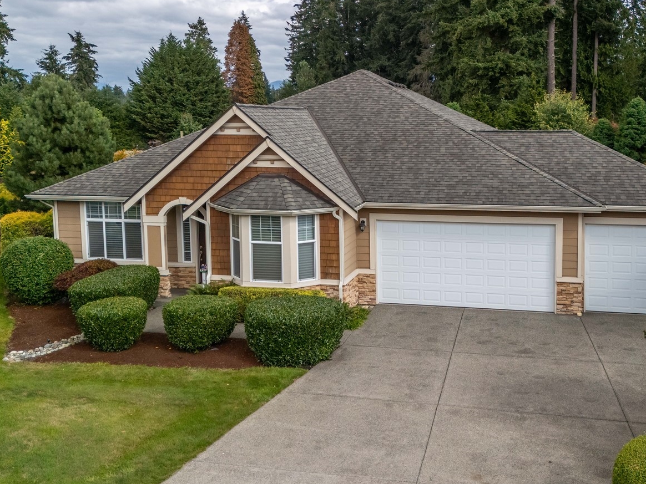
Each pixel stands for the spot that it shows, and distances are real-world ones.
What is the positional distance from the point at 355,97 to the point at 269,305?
10.0 m

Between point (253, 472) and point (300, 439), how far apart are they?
3.34ft

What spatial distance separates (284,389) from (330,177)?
246 inches

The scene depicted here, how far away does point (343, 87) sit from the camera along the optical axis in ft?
68.9

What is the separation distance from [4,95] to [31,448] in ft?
117

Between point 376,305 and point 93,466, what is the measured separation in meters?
8.90

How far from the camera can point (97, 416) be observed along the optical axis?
9.90 meters

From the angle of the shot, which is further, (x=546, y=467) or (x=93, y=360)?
(x=93, y=360)

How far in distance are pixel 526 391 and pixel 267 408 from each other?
4.06 metres

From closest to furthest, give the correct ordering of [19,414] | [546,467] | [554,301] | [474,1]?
[546,467], [19,414], [554,301], [474,1]

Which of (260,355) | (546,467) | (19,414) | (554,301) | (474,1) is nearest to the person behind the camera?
(546,467)

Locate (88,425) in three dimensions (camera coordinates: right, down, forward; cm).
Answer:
(-324, 255, 957)

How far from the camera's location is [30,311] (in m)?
16.1

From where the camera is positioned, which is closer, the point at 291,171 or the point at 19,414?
the point at 19,414

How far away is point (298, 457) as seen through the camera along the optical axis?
27.3 feet

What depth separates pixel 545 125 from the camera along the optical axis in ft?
90.5

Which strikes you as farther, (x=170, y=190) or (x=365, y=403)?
(x=170, y=190)

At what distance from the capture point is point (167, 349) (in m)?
13.2

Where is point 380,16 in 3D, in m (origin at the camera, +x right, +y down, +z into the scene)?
(4.84, -18.87, 55.39)

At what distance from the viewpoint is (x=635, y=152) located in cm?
2861

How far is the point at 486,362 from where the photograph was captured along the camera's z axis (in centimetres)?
1183

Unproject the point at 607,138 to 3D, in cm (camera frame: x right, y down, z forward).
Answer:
(1242, -450, 2805)

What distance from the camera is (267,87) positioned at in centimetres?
6772
